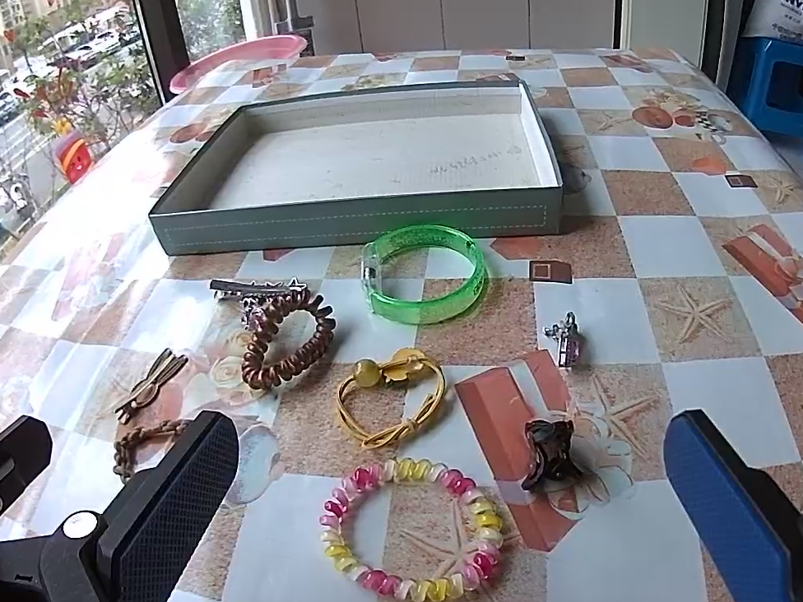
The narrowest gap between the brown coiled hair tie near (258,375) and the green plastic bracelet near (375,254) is 0.9 inches.
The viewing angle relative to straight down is 47 deg.
